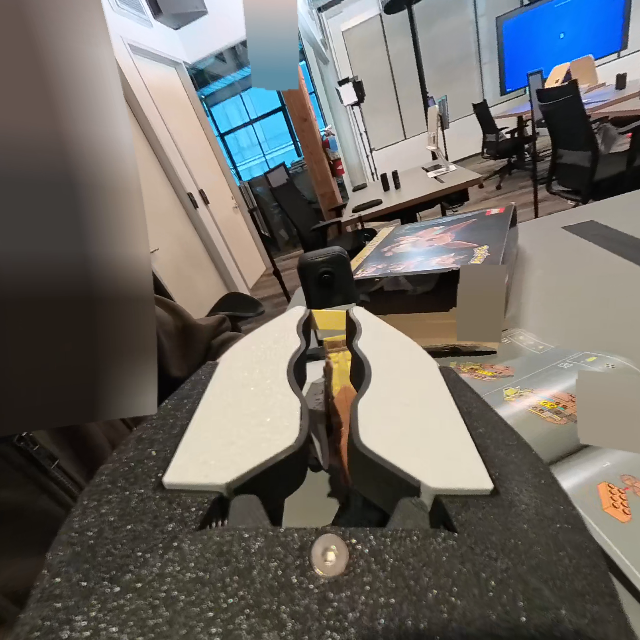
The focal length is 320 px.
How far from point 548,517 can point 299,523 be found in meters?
0.270

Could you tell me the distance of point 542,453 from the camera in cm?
23.5

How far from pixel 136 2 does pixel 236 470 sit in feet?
14.557

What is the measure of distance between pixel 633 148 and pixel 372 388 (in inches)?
97.55

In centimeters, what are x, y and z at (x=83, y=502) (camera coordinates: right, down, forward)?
(-4.4, 3.4, 6.0)

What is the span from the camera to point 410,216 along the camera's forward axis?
183.7cm

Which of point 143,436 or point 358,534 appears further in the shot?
point 143,436

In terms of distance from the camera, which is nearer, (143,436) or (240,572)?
(240,572)

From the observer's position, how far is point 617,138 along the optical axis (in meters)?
2.393

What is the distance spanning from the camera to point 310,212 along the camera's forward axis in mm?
2538

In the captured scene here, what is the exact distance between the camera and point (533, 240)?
587 millimetres

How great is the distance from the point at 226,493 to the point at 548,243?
26.64 inches

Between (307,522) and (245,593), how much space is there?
0.886 ft

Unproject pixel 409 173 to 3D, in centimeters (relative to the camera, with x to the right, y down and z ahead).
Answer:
(70.7, -113.1, 251.5)

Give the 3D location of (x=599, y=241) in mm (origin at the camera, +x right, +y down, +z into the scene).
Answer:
(450, -124, 505)

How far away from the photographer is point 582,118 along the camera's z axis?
5.545ft

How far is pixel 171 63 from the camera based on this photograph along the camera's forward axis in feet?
11.441

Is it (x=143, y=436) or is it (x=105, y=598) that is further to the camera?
(x=143, y=436)

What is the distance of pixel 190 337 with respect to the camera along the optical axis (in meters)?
0.430

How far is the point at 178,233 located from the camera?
9.593 ft

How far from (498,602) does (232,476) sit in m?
0.048
